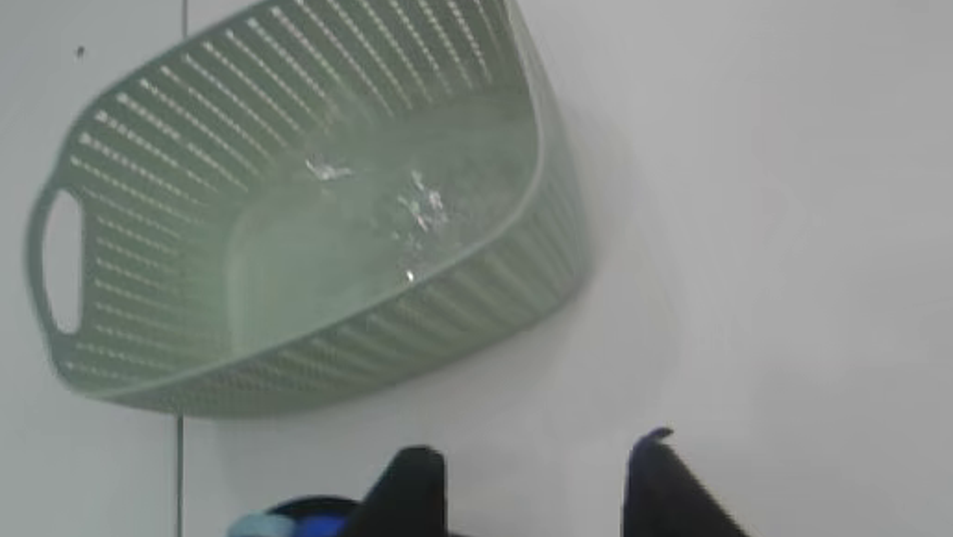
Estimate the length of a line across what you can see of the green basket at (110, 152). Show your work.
True size ~ 16.8 cm
Opposite edges: (220, 23), (368, 391)
Size in pixels = sqrt((368 - 220)**2 + (391 - 23)**2) = 397 px
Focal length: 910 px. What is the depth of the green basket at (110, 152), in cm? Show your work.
Depth = focal length * true size / size in pixels = 910 * 16.8 / 397 = 38.5 cm
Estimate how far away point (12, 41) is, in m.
0.606
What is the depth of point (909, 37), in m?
0.361
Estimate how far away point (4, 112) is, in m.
0.578
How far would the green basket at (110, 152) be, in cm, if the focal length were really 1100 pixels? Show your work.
Depth = focal length * true size / size in pixels = 1100 * 16.8 / 397 = 46.5 cm
